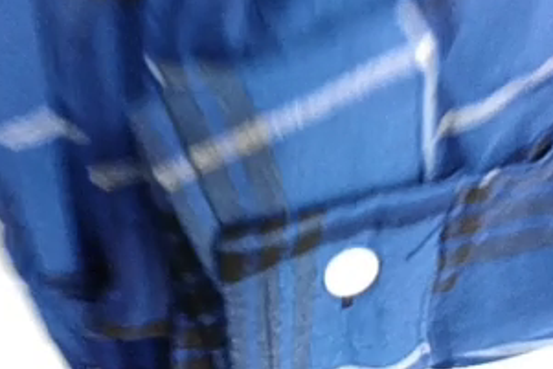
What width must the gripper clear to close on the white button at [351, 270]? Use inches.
0.5in

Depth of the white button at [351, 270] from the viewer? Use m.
I'd estimate 0.137m.

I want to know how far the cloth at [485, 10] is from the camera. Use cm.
Roughly 12.3cm from the viewpoint.

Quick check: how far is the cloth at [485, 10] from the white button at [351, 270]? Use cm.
I get 6.4cm.

